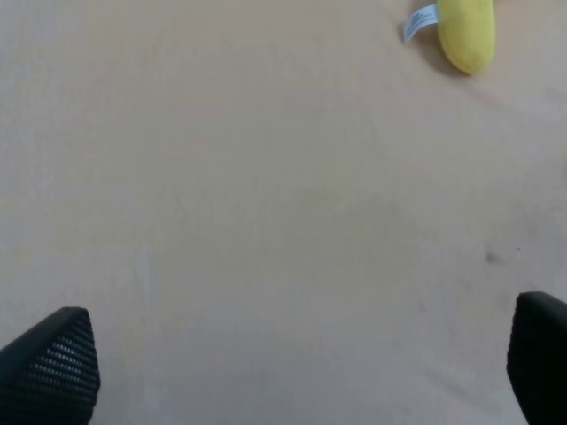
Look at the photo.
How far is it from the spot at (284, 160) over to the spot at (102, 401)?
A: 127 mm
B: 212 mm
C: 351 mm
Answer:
B
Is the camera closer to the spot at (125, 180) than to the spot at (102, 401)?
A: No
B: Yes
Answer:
A
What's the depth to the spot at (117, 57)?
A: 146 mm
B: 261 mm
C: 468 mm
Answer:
C
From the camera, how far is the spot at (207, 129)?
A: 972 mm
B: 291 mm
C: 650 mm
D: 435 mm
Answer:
D
